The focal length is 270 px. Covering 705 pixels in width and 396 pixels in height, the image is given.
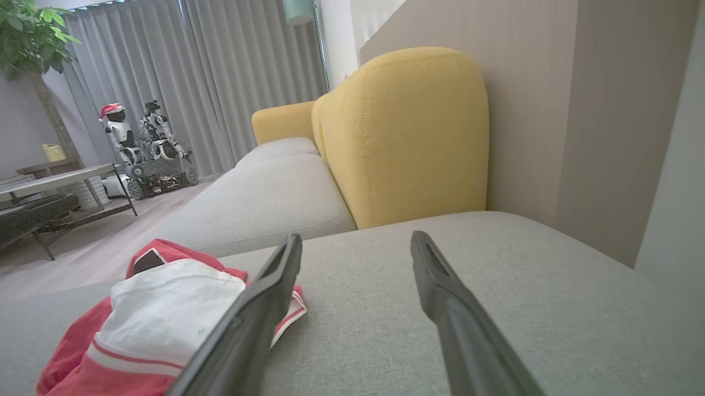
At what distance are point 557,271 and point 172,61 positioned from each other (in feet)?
13.48

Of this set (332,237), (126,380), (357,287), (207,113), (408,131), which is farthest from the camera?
(207,113)

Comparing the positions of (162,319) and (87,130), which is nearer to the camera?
(162,319)

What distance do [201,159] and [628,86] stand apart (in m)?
3.96

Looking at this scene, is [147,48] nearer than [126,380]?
No

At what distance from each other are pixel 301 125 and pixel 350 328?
107.61 inches

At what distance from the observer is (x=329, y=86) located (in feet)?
10.97

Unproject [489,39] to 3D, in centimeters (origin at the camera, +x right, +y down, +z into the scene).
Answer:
(28.8, -38.0, 55.9)

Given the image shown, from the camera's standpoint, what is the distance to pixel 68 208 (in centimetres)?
258.3

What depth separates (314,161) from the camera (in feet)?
4.34

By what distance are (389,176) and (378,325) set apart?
36.7cm

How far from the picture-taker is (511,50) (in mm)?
509

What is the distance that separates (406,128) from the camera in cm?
53.8

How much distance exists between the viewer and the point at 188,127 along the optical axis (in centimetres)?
334.4

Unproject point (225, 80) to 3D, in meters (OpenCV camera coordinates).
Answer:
(-1.542, -1.702, 3.245)

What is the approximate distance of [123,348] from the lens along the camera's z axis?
0.21m

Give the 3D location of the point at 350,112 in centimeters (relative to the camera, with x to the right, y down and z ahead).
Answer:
(-0.6, -22.9, 57.4)

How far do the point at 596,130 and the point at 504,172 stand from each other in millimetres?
178

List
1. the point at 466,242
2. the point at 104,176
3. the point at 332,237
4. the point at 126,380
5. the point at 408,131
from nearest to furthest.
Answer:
the point at 126,380 → the point at 466,242 → the point at 332,237 → the point at 408,131 → the point at 104,176

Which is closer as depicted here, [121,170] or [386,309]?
[386,309]

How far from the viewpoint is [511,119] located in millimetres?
548

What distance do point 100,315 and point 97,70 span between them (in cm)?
425.3

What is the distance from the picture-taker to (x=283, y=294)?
0.09m
